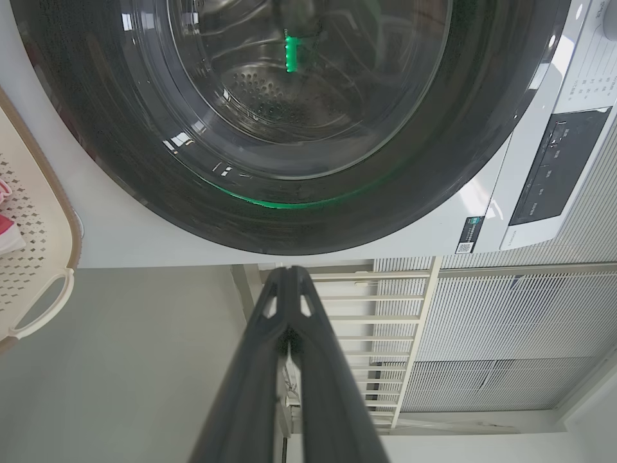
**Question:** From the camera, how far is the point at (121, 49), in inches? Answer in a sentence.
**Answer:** Relative to the camera, the point at (121, 49) sits at a depth of 13.2 in.

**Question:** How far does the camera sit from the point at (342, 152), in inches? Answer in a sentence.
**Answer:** The picture puts the point at (342, 152) at a depth of 16.6 in.

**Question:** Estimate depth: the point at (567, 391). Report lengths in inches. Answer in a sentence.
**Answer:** The camera is separated from the point at (567, 391) by 92.2 in.

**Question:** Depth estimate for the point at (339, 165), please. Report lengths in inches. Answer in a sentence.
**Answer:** From the look of it, the point at (339, 165) is 16.8 in from the camera.

